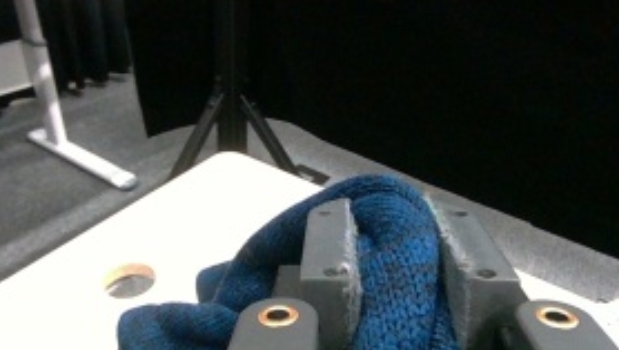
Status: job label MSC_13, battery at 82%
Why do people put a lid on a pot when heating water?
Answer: To trap heat so it boils faster.
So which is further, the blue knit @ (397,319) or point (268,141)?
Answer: point (268,141)
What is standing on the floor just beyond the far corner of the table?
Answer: It is a black stand with splayed legs, like a tripod.
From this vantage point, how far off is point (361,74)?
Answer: 1.46 metres
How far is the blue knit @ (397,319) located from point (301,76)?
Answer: 1.55 metres
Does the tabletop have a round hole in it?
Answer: Yes, it does.
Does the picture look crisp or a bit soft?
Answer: A bit soft and grainy.
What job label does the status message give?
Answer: MSC_13
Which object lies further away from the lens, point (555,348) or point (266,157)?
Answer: point (266,157)
